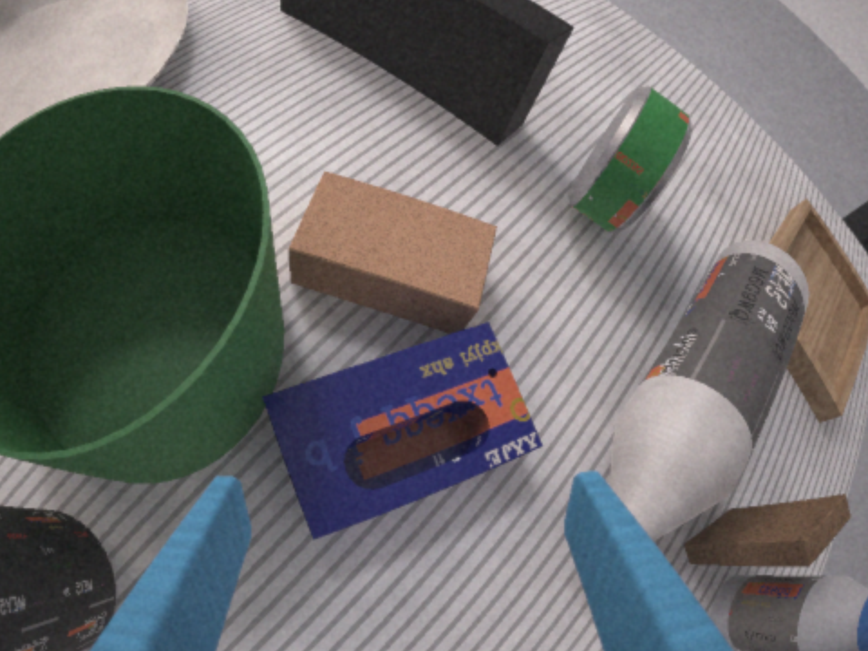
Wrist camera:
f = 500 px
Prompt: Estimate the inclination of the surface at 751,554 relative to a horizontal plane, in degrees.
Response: 90

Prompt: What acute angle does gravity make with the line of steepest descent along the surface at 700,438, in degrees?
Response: 60

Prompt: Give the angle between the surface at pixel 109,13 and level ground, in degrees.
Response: 0

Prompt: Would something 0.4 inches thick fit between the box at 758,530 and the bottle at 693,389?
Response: yes

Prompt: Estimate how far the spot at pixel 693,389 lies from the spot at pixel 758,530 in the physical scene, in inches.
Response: 3.3

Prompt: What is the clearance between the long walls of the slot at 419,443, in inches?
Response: 0.8

